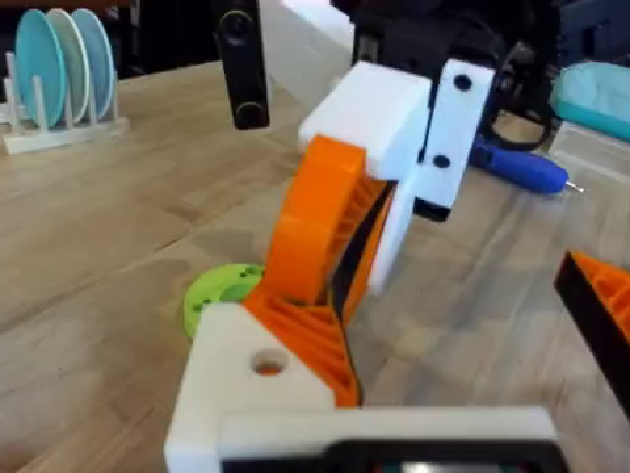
Measured point to point, the white holder located at (x=67, y=135) and the lime-green disc located at (x=219, y=291) are 28.9 centimeters apart.
Measured in 3D, the distance from the surface at (x=462, y=254) to the surface at (x=483, y=327) is 10.6 centimeters.
From the lens, the surface at (x=437, y=288) is about 44.6 centimeters away.
Comparing how far the white holder located at (x=67, y=135) and the lime-green disc located at (x=219, y=291) are from the camera, the nearer is the lime-green disc.
The surface at (x=505, y=204) and the surface at (x=533, y=333) are 23.4 centimeters apart.
